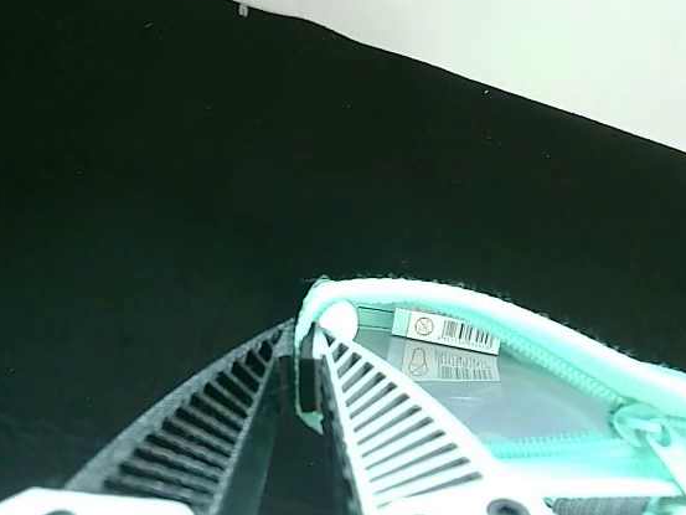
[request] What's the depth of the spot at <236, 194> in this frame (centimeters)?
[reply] Its depth is about 27.5cm.
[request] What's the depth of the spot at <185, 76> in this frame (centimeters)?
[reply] Its depth is about 27.9cm.
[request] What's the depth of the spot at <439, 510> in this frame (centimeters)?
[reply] Its depth is about 7.9cm.
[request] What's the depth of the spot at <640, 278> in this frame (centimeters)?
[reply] Its depth is about 29.8cm.
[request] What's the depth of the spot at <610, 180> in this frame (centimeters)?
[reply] Its depth is about 30.4cm.
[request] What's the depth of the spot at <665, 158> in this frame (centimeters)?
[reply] Its depth is about 30.9cm.
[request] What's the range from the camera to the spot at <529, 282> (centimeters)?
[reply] Depth: 28.9cm.
